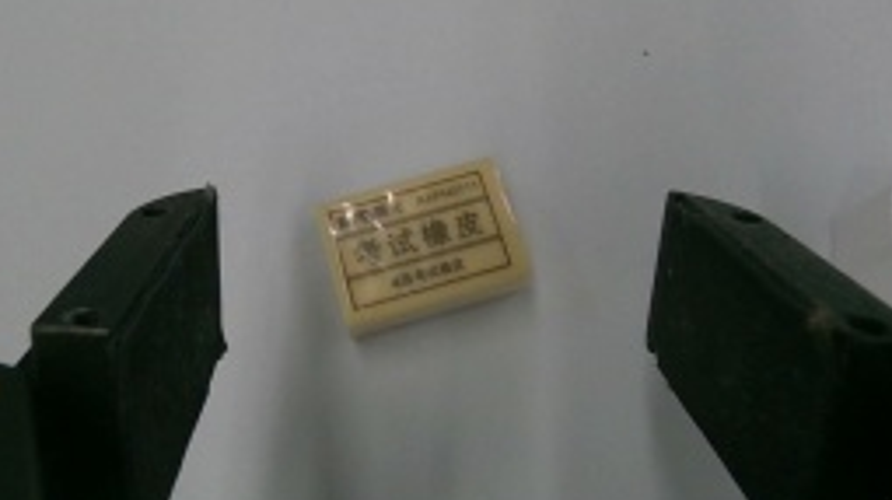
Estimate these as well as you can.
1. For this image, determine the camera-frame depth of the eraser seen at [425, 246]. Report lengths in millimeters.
About 127 mm from the camera.
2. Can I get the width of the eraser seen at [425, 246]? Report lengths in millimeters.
Something like 32 mm.
